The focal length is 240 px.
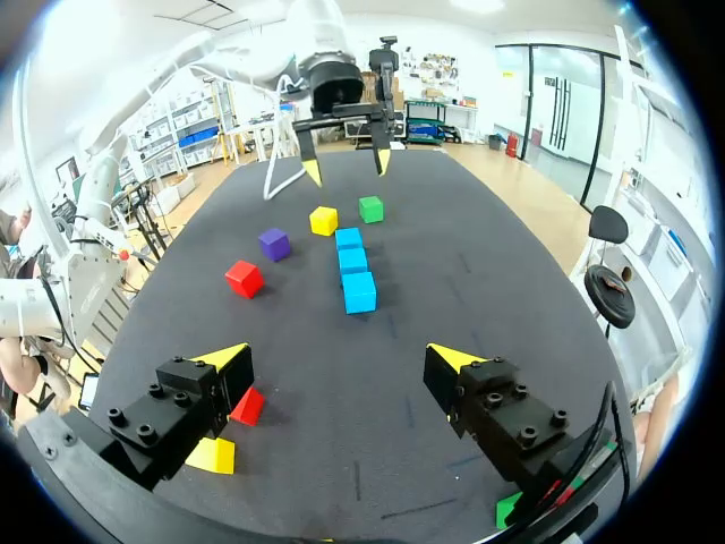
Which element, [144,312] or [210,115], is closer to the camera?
[144,312]

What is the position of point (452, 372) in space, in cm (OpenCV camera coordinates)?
(3.9, 4.0, 7.5)

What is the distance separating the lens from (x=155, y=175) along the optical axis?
2846 mm

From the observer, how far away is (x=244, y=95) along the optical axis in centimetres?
308.7

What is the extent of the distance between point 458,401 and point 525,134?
4.86m

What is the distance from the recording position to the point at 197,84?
108.32 inches

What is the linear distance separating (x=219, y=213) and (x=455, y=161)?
24.88 inches

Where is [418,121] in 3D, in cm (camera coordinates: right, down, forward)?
(122.3, -237.8, 340.0)

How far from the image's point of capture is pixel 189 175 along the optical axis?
108.57 inches

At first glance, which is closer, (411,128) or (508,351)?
(508,351)

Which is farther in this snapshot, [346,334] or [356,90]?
[356,90]

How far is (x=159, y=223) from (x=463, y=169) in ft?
9.46

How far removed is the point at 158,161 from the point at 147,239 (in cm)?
391.5

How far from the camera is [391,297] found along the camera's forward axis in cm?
25.8

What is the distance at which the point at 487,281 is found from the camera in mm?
262

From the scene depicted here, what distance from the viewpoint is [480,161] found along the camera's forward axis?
9.419ft

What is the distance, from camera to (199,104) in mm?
3025

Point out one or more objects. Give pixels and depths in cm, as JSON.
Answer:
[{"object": "red cube", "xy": [247, 406], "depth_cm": 14.9}]
